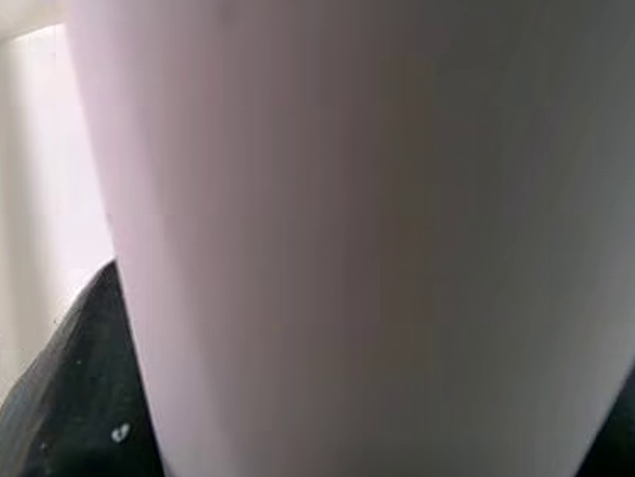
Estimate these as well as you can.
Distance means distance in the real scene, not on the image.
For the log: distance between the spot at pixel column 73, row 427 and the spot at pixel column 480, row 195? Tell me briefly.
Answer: Roughly 1.5 in.
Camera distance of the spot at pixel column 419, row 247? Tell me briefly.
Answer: It's roughly 2.1 in from the lens.
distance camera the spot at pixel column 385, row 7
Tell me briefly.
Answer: About 1.7 in from the camera.
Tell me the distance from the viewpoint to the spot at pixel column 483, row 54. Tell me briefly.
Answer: It's 1.8 in away.
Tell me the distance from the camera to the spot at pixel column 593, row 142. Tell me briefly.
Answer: 2.0 in from the camera.
